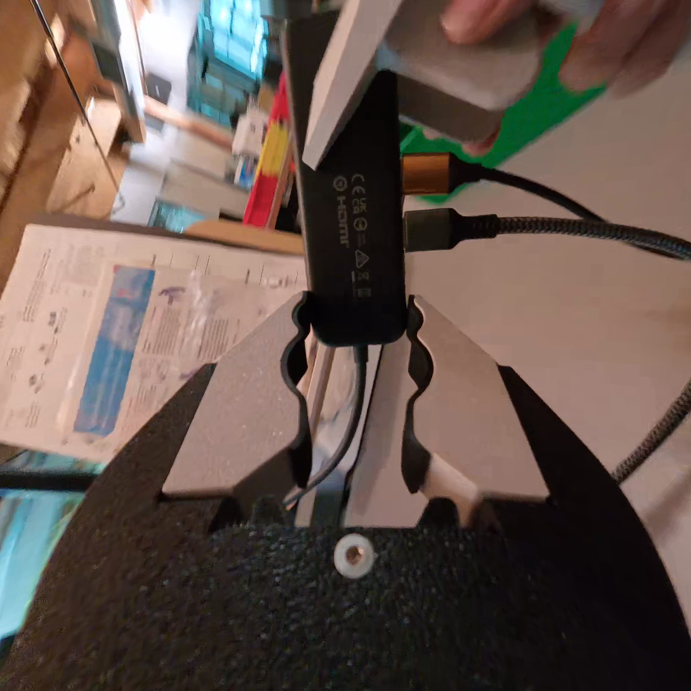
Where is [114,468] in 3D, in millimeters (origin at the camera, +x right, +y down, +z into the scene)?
(-46, 24, 69)

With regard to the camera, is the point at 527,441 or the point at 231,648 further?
the point at 527,441

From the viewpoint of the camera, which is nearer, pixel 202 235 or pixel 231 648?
pixel 231 648

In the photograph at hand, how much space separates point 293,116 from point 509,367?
11.2 centimetres

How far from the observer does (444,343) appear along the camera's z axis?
0.102 meters

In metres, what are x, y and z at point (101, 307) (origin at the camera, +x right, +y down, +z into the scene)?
(-0.312, -0.051, 0.431)

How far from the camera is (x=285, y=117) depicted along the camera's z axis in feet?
6.344

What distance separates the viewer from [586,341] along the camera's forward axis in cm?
22.3

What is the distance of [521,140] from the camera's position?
298 mm

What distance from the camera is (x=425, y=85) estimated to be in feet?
0.411

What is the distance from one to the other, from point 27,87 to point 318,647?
5351 mm

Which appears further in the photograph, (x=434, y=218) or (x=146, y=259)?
(x=146, y=259)

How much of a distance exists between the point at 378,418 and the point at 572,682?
1.326 ft

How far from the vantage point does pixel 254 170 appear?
227.8 cm

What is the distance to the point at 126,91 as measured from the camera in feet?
14.770

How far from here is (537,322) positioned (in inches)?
10.16

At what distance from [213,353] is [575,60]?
0.404m

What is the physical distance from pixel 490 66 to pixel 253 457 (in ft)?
0.426

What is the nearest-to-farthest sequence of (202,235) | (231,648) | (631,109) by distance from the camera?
(231,648)
(631,109)
(202,235)

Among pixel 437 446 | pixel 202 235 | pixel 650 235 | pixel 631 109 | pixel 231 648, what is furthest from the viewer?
pixel 202 235

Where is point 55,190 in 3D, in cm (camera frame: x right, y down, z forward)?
(-396.7, -214.6, 456.1)

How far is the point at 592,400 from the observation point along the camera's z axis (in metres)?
0.212
